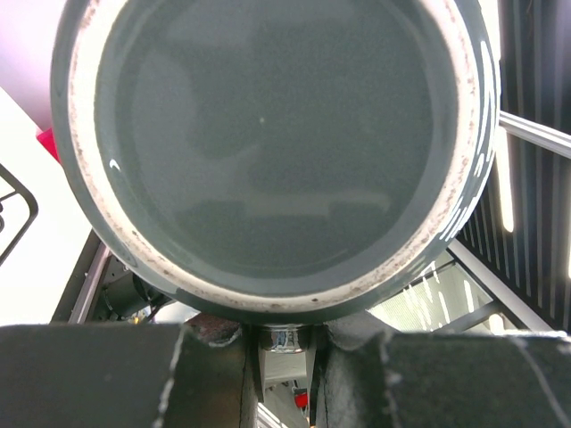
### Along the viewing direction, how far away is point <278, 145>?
Approx. 2.8 in.

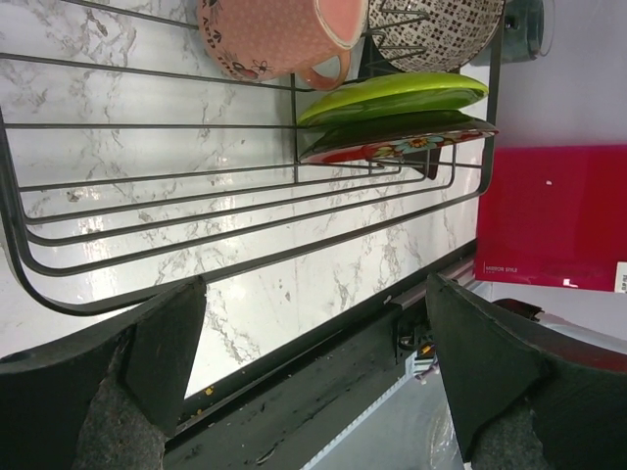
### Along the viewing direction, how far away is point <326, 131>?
Approx. 11.9 in.

